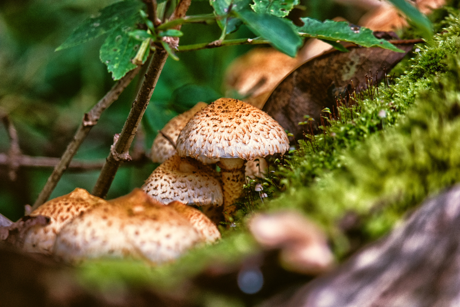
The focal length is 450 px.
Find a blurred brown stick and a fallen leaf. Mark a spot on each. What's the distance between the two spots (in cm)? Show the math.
Blurred brown stick: pixel (83, 134), depth ≈ 28.2 cm
Fallen leaf: pixel (327, 83), depth ≈ 29.7 cm
Offset in the image plane ≈ 16.0 cm
Depth offset = 29.7 - 28.2 = 1.5 cm
Total distance = √(offset in the image plane² + depth offset²) = √(16.0² + 1.5²) = 16.1 cm
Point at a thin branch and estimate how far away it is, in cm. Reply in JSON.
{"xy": [130, 125], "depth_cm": 23.9}
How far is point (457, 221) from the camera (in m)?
0.168
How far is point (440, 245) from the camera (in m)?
0.166
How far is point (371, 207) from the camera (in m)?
0.168
